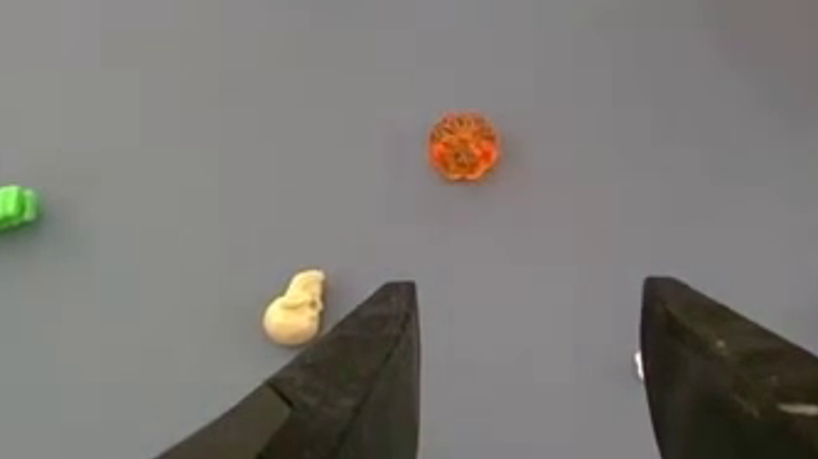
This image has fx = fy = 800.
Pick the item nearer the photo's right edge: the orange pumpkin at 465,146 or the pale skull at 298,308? The orange pumpkin
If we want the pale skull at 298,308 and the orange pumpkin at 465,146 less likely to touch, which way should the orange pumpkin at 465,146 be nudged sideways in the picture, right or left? Right
